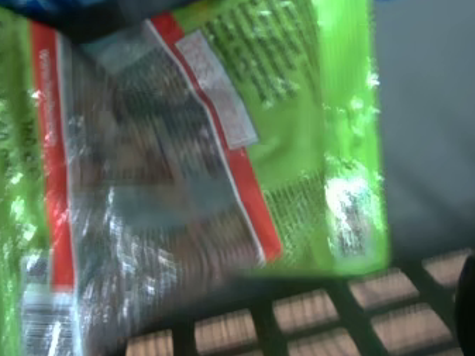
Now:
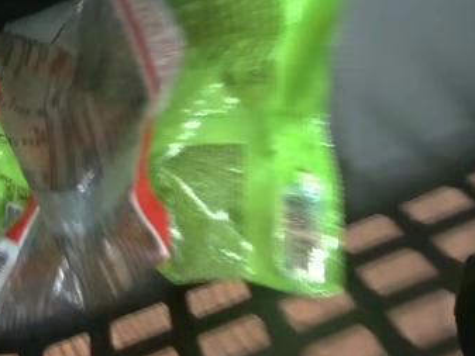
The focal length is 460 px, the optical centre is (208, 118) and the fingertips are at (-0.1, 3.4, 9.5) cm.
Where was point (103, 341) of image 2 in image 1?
[187, 343]
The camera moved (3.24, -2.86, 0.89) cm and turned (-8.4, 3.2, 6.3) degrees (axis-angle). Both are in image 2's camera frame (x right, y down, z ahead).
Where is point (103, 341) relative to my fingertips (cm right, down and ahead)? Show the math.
Match in image 1: (187, 343)
Lens distortion: small
With the camera's turn undone = (187, 343) rotated by (8.4, -3.2, -6.3) degrees = (183, 267)
Disparity in x = 183 - 103 = 80 px
Pixels from centre = 183 - 208 = -25 px
Depth = (focal length · move right - pixels from centre · move ahead) / disparity = (460 · 3.24 - (-25) · 0.89) / 80 = (1490.4 - (-22.25)) / 80 = 1512.65 / 80 = 18.9 cm
Right of the camera = (x - centre x) · depth / focal length = (103 - 208) · 18.9 / 460 = -4.3 cm
Down from the camera = (y - centre y) · depth / focal length = (341 - 118) · 18.9 / 460 = 9.2 cm
From the fingertips = (right, down, depth) - fingertips = (-4.3, 9.2, 18.9) - (-0.1, 3.4, 9.5) = (-4.2, 5.8, 9.4) cm
Would the fingertips close on that exact spot? no
